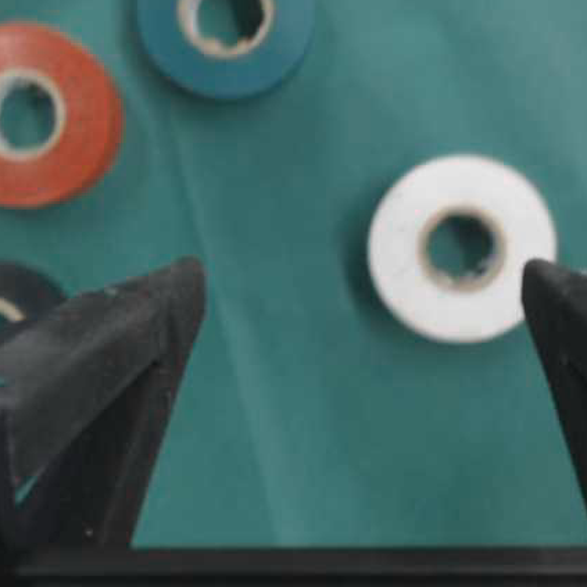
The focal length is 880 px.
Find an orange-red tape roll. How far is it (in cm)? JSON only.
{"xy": [7, 56], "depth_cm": 36.2}
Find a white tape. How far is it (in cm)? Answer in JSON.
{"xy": [476, 308], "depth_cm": 36.8}
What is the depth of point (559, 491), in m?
0.39
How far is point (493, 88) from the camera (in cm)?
38.5
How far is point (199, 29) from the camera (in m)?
0.38
